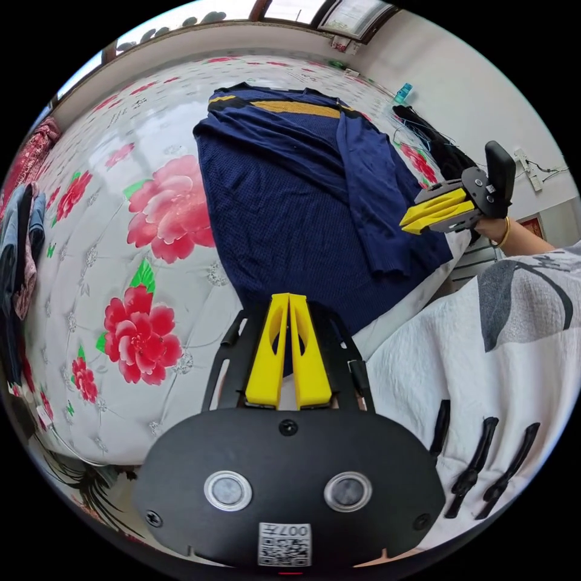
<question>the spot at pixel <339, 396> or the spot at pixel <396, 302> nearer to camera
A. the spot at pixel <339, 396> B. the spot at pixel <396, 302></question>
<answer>A.</answer>
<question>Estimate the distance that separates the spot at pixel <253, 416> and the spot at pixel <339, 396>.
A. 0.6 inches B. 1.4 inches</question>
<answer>B.</answer>
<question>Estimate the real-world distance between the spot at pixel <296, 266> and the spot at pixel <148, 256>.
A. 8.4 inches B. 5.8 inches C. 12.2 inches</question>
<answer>A.</answer>
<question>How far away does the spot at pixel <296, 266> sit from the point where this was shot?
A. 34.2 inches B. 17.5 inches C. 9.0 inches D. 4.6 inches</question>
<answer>C.</answer>
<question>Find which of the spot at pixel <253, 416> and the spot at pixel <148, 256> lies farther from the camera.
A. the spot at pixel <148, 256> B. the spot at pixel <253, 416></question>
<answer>A.</answer>
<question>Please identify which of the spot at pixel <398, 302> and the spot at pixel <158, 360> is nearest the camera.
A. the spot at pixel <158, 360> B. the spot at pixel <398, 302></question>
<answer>A.</answer>
